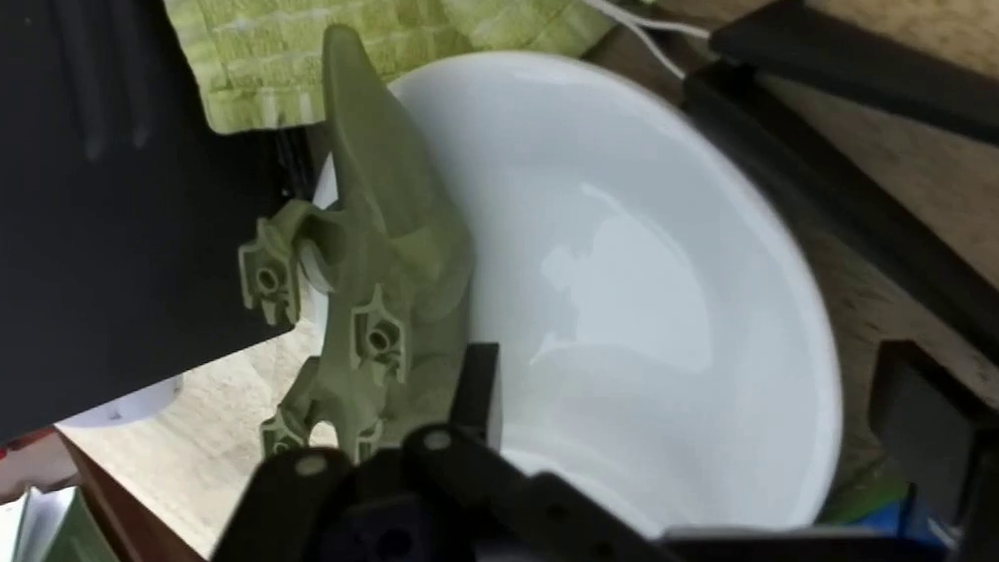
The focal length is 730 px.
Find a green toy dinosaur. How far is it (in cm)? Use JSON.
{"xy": [381, 246], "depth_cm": 18.1}
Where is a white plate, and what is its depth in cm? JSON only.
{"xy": [649, 304], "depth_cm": 19.5}
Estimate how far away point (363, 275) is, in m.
0.18
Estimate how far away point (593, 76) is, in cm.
16.4
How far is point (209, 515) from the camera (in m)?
0.41
